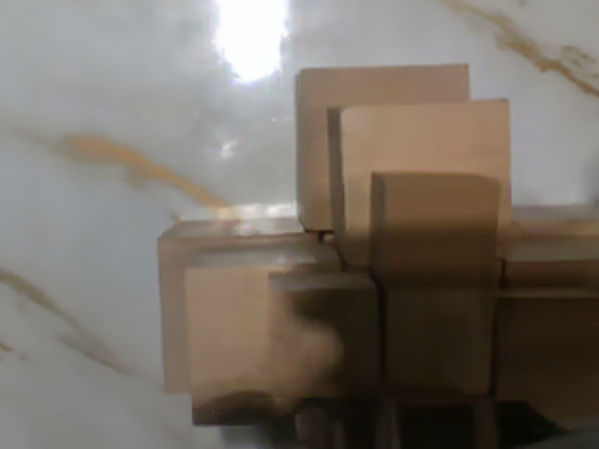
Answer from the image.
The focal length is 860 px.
> Looking at this photo, would you say the point at 204,411 is nearer to the camera than the point at 105,103?
yep
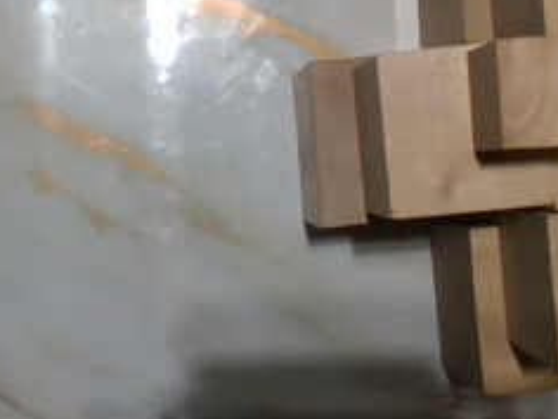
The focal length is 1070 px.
> Looking at this photo, would you say the point at 93,372 is nearer to the camera than the point at 533,31?
nope
